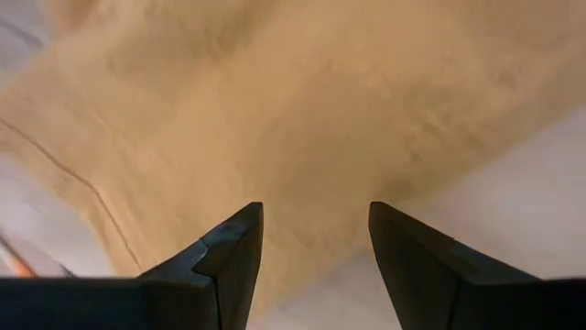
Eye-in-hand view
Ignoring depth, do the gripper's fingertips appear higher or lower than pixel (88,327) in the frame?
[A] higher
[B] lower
A
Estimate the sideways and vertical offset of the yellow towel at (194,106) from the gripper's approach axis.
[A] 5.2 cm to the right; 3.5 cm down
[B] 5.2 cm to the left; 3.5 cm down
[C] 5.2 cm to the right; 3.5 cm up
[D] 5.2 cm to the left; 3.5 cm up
D
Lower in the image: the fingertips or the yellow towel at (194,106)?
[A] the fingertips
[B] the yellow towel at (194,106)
A
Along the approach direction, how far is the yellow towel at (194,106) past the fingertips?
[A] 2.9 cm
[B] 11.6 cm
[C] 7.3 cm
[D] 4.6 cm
A
